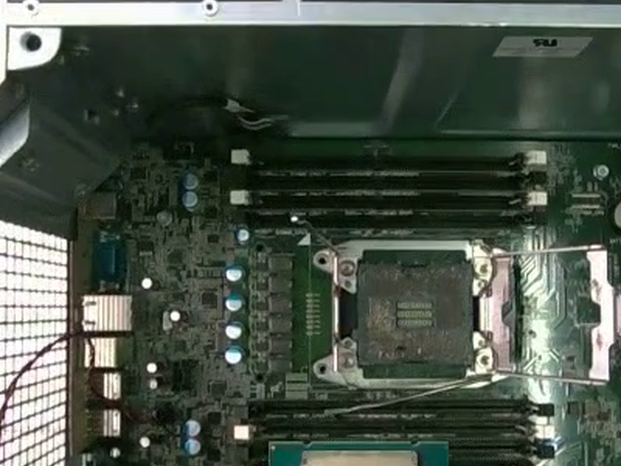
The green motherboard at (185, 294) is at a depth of 31.8 cm.
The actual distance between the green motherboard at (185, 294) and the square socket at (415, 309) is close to 11.9 cm.
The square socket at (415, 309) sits 31.3 cm from the camera.
